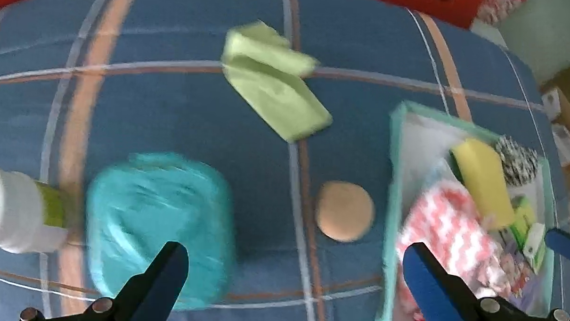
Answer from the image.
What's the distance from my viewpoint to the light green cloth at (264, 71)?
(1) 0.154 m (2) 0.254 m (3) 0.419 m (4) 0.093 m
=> 2
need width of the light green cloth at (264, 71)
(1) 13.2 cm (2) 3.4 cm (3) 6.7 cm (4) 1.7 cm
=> 3
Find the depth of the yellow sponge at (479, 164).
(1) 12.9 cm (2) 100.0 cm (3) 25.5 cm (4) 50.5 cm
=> 3
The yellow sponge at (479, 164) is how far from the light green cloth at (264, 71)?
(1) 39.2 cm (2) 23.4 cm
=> 2
